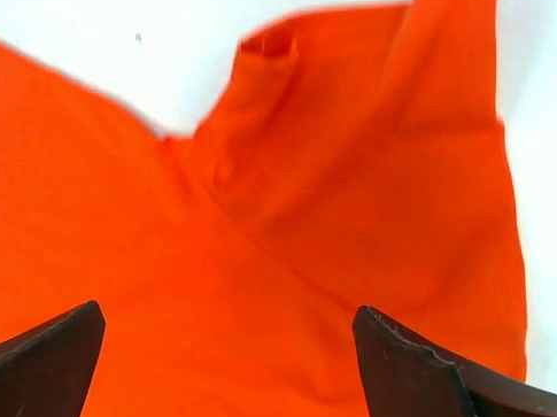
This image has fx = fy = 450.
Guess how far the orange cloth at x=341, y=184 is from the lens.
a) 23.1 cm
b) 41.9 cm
a
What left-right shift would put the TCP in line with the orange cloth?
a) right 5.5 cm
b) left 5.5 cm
a
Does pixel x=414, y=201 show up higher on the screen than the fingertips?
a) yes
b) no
a
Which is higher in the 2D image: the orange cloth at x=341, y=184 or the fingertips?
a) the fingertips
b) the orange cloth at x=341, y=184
b
